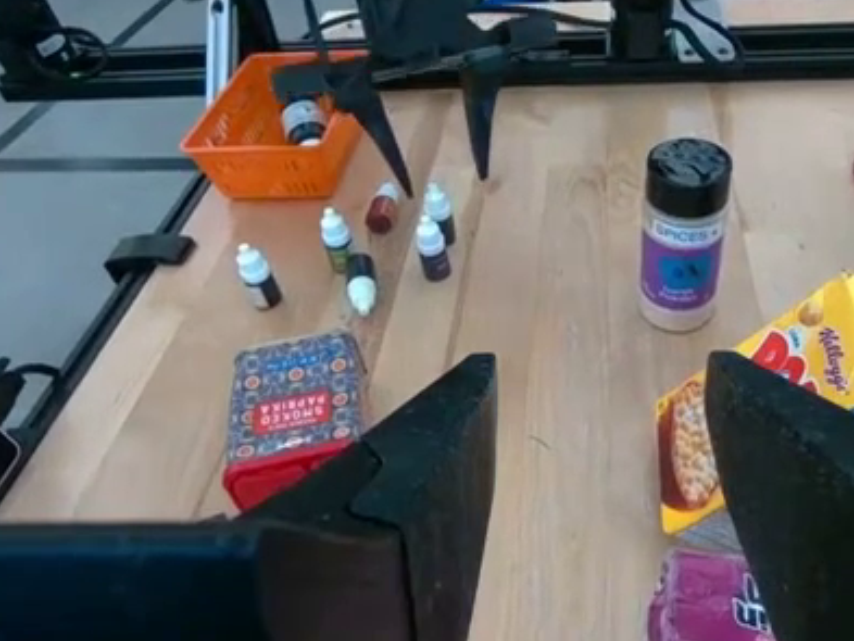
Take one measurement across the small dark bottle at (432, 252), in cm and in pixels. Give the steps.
True span ≈ 4.4 cm
Edge pixels: (423, 215), (439, 279)
Span in pixels = √((439 - 423)² + (279 - 215)²) = 66 px
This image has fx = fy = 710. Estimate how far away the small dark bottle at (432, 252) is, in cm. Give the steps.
Depth = focal length · true span / span in pixels = 710 · 4.4 / 66 = 47.3 cm
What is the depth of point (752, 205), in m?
0.514
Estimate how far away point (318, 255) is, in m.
0.507
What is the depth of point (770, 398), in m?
0.086
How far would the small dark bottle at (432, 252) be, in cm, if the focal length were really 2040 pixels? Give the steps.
Depth = focal length · true span / span in pixels = 2040 · 4.4 / 66 = 136.0 cm
